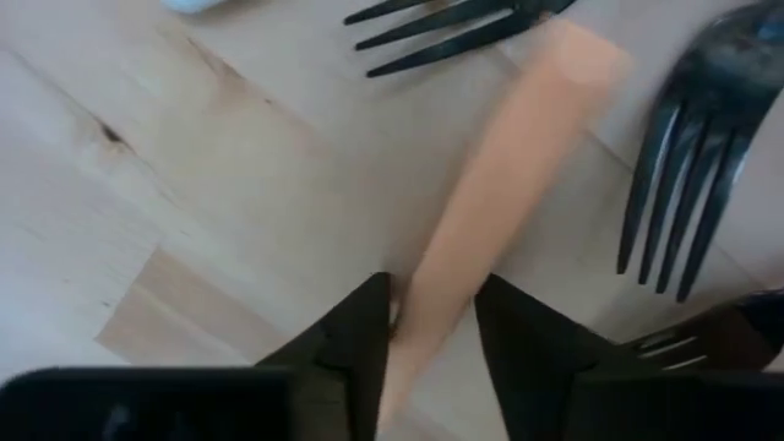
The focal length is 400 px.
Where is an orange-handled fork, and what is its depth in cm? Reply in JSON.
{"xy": [515, 159], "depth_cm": 8.7}
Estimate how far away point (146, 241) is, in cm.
9.7
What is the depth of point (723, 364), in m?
0.099
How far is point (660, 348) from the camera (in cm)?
10.2
